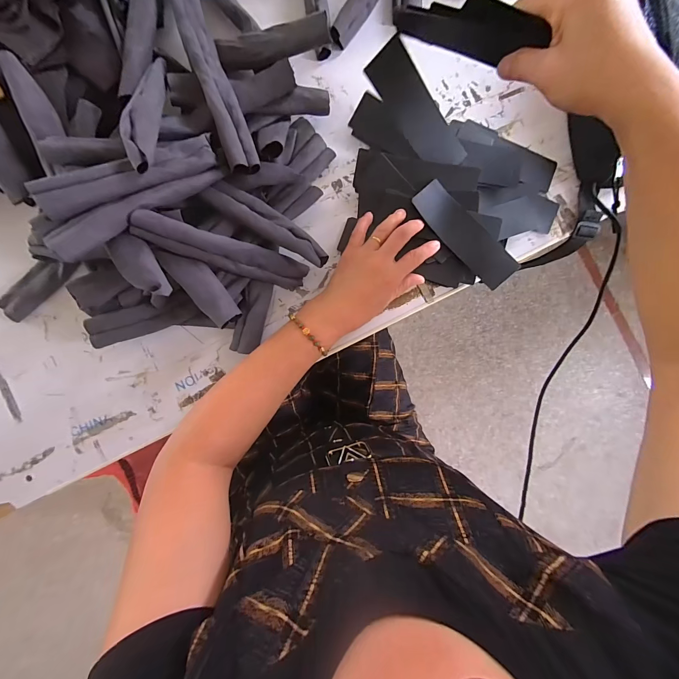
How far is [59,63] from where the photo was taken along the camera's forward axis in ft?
1.194

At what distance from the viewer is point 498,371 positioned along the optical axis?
46.10 inches

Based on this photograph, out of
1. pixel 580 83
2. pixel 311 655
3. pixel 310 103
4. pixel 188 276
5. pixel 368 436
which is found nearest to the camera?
pixel 311 655

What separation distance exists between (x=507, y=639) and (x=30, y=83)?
0.644 meters

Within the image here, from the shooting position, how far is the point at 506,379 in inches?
45.95

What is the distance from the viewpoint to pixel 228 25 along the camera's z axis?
15.89 inches

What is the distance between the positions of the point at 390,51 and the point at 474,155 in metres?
0.149

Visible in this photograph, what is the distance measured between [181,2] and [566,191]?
527 mm

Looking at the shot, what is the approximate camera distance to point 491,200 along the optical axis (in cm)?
40.0

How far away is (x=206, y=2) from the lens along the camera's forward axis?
1.316ft

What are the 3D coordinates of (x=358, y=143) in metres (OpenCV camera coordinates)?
(0.025, -0.254, 0.410)

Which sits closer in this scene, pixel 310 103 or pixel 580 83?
pixel 580 83

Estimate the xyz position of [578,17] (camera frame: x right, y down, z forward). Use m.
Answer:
(0.170, -0.229, 0.225)

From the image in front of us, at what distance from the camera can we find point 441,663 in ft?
0.549

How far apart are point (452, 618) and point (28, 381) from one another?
51.9 centimetres

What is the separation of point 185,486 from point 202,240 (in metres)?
0.243

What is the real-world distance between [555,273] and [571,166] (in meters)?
0.917

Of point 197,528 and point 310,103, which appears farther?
point 310,103

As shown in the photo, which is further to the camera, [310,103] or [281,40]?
[310,103]

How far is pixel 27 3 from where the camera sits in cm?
34.9

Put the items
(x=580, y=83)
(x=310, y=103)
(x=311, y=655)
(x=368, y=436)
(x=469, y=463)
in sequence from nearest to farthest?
(x=311, y=655), (x=580, y=83), (x=310, y=103), (x=368, y=436), (x=469, y=463)

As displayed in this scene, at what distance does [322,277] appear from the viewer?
40.8 centimetres

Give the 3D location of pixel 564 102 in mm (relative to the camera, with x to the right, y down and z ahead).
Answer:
(185, -194, 259)
